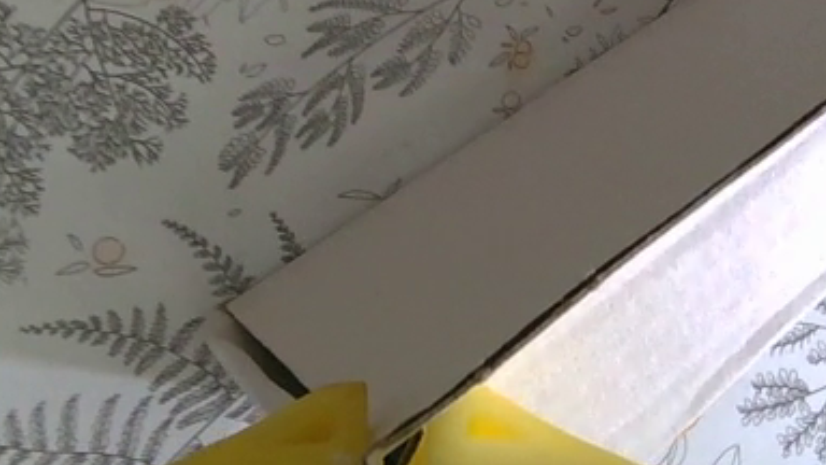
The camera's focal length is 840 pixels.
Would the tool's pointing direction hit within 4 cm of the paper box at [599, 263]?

yes

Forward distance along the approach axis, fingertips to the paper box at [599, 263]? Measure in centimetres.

about 1.4 cm

